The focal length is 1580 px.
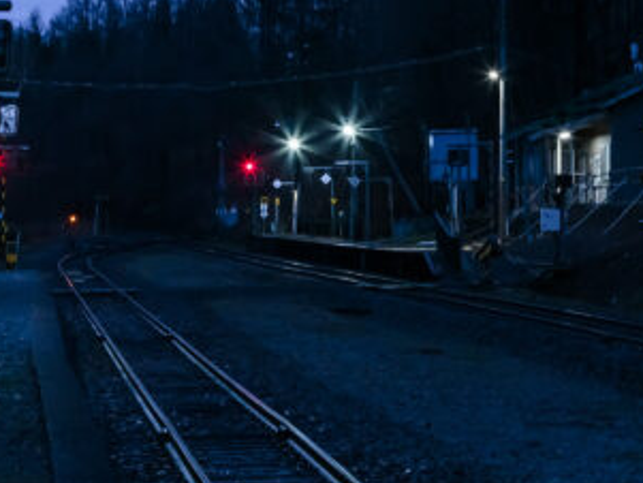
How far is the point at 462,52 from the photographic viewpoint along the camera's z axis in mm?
73963

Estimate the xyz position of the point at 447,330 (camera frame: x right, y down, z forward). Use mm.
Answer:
(2189, 1541, 27471)

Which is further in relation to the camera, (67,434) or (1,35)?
(1,35)

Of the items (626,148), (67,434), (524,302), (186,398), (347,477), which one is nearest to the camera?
(347,477)

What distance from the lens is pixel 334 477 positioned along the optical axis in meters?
12.4

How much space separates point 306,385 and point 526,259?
21.8 metres

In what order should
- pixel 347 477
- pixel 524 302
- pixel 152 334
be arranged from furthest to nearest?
pixel 524 302
pixel 152 334
pixel 347 477

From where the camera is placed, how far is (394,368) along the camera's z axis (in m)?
21.2

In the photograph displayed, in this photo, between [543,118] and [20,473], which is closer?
[20,473]

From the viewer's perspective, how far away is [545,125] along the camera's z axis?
193ft

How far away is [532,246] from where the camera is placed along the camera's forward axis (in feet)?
145

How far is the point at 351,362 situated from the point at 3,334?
289 inches

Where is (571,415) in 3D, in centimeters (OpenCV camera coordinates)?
(257, 180, 1623)

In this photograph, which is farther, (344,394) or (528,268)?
(528,268)

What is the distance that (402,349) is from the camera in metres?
24.0

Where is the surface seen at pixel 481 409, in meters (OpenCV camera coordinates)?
(1.71, 1.78, 16.84)

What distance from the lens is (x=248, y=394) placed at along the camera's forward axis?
707 inches

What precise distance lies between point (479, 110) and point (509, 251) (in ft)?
119

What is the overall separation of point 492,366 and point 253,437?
706 cm

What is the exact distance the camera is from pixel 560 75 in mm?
70955

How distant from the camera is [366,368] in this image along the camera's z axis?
21212mm

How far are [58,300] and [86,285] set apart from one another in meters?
7.33

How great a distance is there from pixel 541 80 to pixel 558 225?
3516cm
